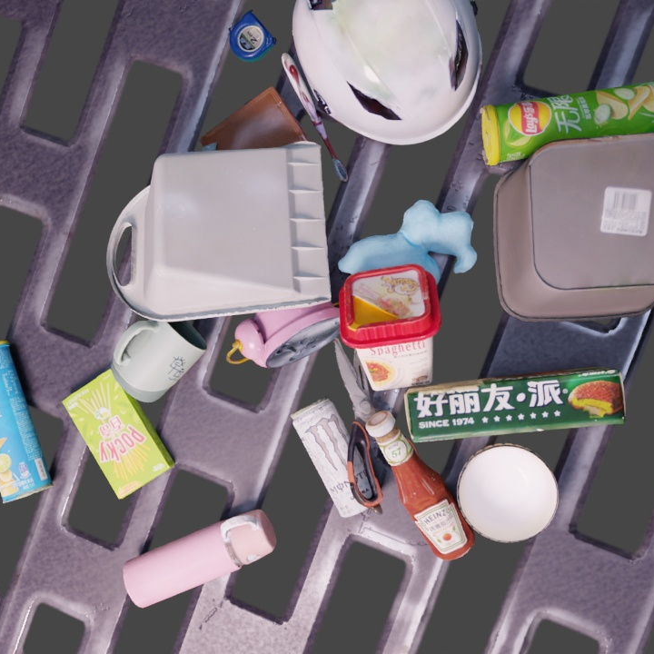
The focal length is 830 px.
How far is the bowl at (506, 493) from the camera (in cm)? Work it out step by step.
Edges: (455, 493), (558, 493)
Physical size parallel to the image plane ≈ 12.5 cm
Size in the image = 558 - 455 = 103 px
Distance = focal length * physical size / size in the image = 830 * 12.5 / 103 = 100.7 cm
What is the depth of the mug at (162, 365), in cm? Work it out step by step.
Edges: (190, 322), (123, 389)
Physical size parallel to the image plane ≈ 12.3 cm
Size in the image = sqrt((190 - 123)^2 + (389 - 322)^2) = 95 px
Distance = focal length * physical size / size in the image = 830 * 12.3 / 95 = 107.5 cm
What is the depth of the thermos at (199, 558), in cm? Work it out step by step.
Edges: (125, 588), (273, 527)
Physical size parallel to the image plane ≈ 20.6 cm
Size in the image = sqrt((273 - 125)^2 + (588 - 527)^2) = 160 px
Distance = focal length * physical size / size in the image = 830 * 20.6 / 160 = 106.9 cm
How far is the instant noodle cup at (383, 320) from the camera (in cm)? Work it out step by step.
Edges: (389, 267), (389, 390)
Physical size parallel to the image plane ≈ 14.8 cm
Size in the image = 390 - 267 = 123 px
Distance = focal length * physical size / size in the image = 830 * 14.8 / 123 = 99.9 cm
